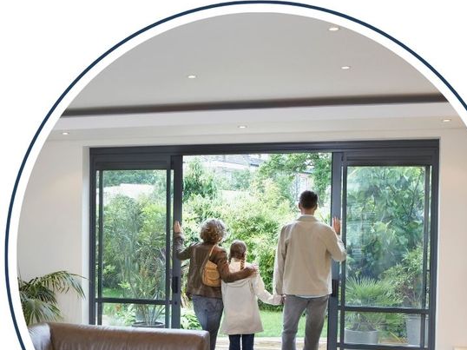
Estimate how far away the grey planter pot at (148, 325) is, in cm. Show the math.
Edge pixels: (132, 324), (164, 325)
Real span ≈ 31.1 cm
Span in pixels = √((164 - 132)² + (325 - 324)²) = 32 px
Focal length ≈ 640 px
Distance = focal length × real span / span in pixels = 640 × 31.1 / 32 = 622.0 cm
